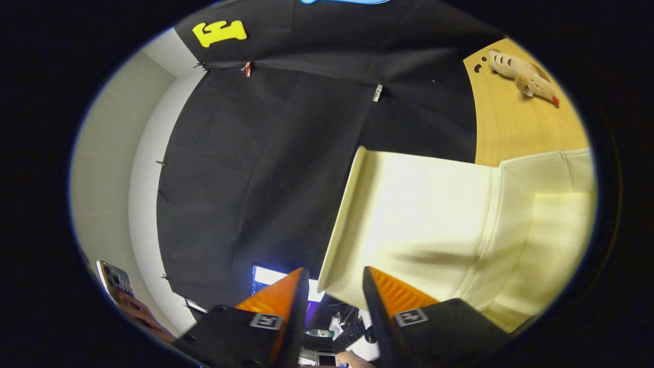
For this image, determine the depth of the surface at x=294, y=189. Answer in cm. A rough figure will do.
78
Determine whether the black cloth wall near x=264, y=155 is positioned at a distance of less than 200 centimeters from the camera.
Yes.
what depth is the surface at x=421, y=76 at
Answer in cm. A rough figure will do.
61
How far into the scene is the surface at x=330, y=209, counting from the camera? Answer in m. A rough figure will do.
0.77
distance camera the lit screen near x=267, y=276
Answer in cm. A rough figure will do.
63
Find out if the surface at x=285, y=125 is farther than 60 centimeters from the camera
Yes.
